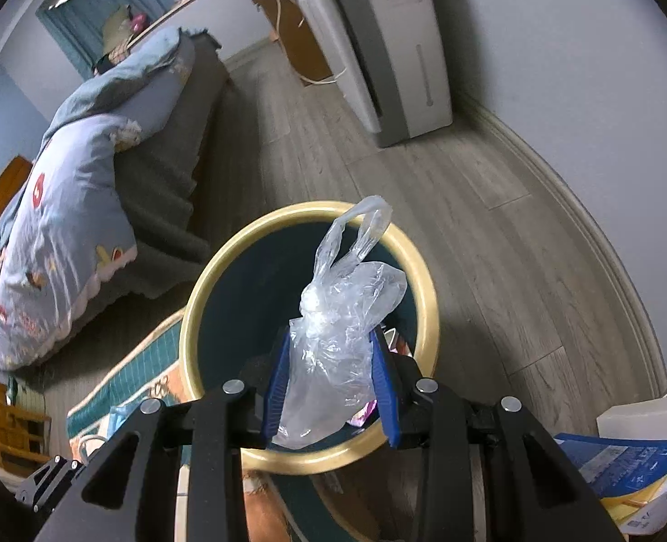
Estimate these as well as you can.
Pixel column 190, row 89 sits 33.6 inches from the camera.
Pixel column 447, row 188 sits 22.0 inches from the camera.
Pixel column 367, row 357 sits 4.4 inches from the camera.
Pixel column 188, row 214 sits 24.2 inches from the camera.
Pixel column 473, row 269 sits 18.2 inches from the camera.
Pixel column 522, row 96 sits 14.7 inches from the camera.
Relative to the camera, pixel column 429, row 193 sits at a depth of 22.4 inches.
